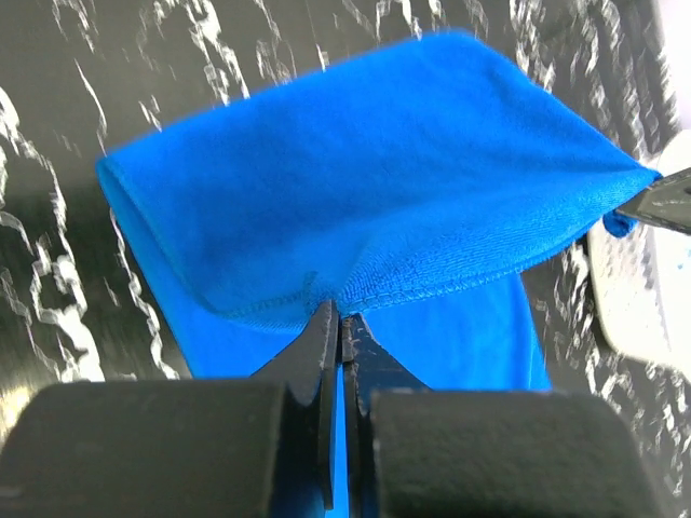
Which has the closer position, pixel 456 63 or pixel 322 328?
pixel 322 328

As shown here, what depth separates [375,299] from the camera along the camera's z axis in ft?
0.474

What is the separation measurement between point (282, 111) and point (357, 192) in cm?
7.9

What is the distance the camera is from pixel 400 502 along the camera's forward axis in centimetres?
3.0

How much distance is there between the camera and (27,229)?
0.226m

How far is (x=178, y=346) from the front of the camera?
258 mm

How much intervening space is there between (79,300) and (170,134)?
11.2 centimetres

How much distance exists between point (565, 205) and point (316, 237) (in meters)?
0.137

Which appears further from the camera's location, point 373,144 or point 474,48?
point 474,48

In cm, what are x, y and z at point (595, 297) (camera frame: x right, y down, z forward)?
(26.7, 3.7, 44.9)

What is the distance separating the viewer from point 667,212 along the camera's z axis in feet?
0.814

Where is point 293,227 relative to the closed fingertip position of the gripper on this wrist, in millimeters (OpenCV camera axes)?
(-31, -41, 110)

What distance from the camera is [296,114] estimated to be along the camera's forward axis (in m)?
0.283

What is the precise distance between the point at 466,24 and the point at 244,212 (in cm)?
28.5

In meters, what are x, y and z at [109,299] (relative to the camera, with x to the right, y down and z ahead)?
(-0.138, 0.021, 0.242)

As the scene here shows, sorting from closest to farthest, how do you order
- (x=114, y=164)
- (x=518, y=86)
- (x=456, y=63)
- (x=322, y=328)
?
(x=322, y=328) → (x=114, y=164) → (x=518, y=86) → (x=456, y=63)

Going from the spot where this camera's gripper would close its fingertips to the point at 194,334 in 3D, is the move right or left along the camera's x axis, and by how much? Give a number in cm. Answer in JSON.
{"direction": "left", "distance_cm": 9.2}

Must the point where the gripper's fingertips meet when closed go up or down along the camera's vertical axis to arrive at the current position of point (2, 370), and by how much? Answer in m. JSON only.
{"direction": "down", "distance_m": 0.037}

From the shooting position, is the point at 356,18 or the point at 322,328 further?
the point at 356,18

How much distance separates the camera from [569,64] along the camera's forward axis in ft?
1.486

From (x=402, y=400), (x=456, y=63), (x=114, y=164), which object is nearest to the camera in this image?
(x=402, y=400)

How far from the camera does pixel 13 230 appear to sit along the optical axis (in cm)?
22.4

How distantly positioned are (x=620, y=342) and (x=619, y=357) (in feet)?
0.129

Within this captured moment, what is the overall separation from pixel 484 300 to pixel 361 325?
0.277 m

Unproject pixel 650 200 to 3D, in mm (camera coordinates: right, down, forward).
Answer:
(183, -38, 251)

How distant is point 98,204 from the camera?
24.3 cm

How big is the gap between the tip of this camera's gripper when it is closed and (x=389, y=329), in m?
0.180
